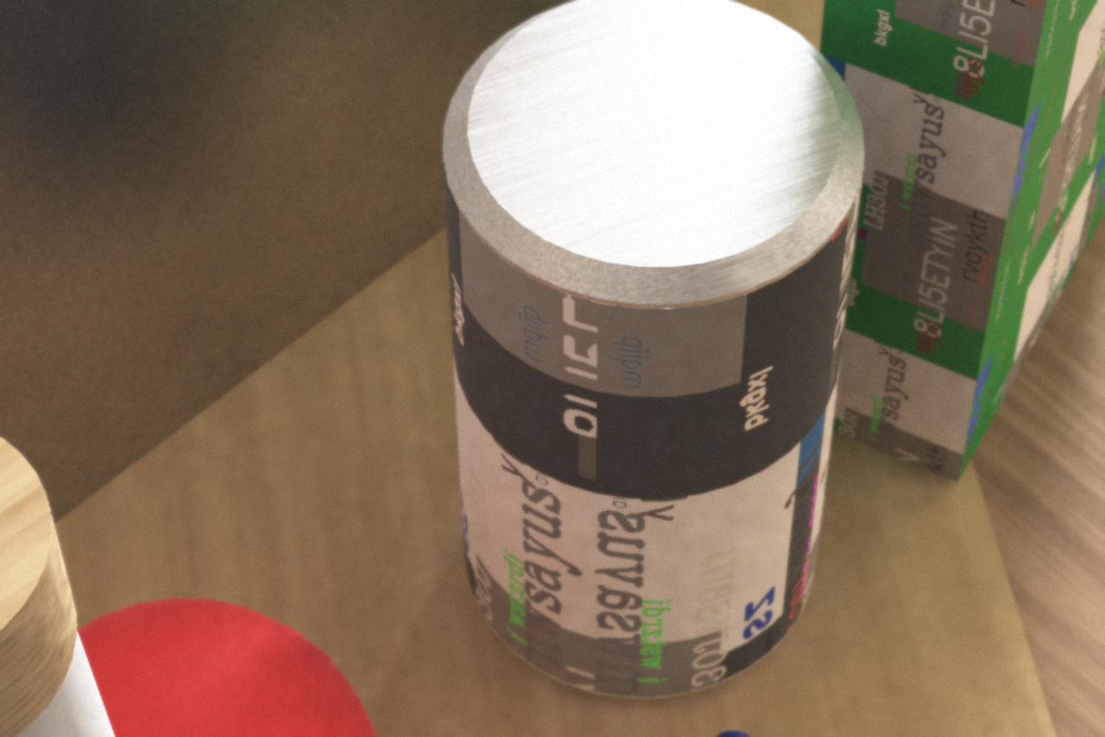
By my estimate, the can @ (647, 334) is 43.0 cm from the camera.
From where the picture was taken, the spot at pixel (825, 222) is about 43.2 cm away.
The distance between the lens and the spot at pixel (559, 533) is 47.8 cm.
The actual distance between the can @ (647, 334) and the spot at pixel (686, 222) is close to 1.8 cm.
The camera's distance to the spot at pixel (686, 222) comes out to 42.9 cm.
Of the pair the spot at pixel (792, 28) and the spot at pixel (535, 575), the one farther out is the spot at pixel (792, 28).
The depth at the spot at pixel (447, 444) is 55.4 cm.
